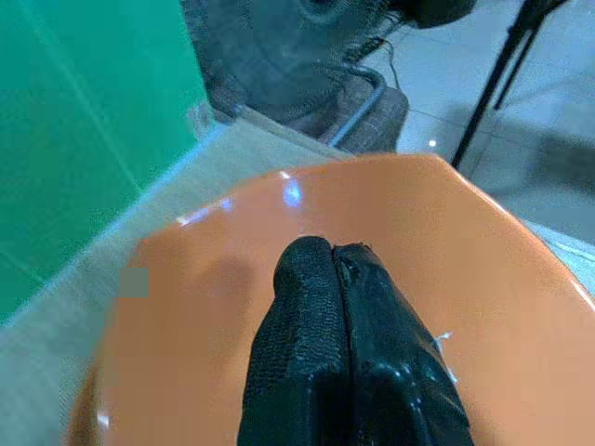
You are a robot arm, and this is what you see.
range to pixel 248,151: 31.1 centimeters
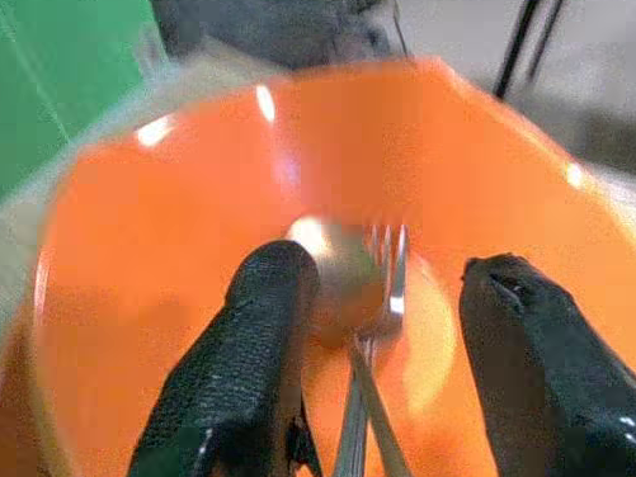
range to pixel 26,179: 30.2 centimeters
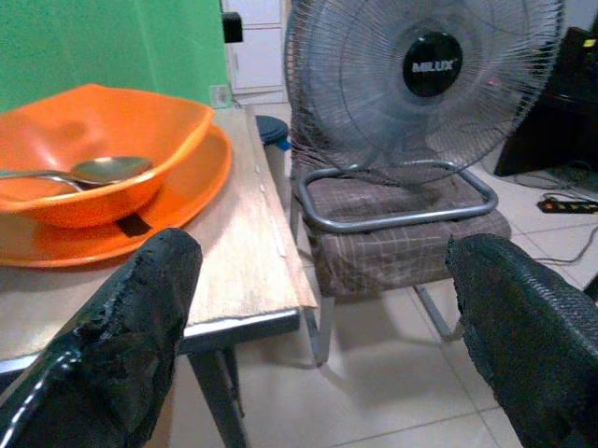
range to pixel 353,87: 60.5 centimeters
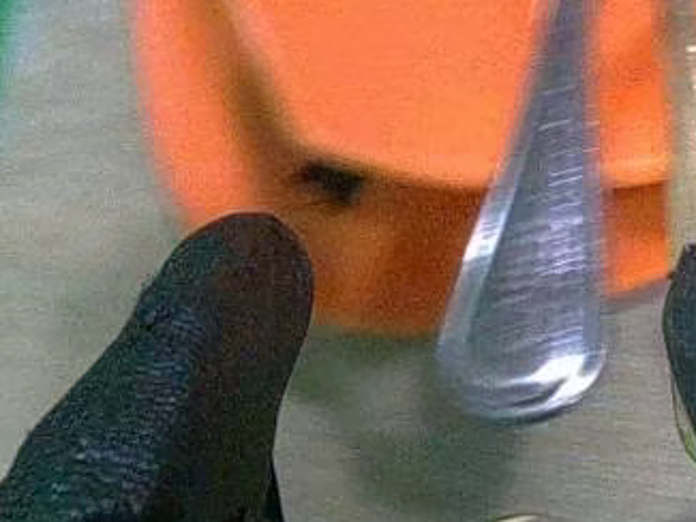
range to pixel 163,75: 21.8 centimeters
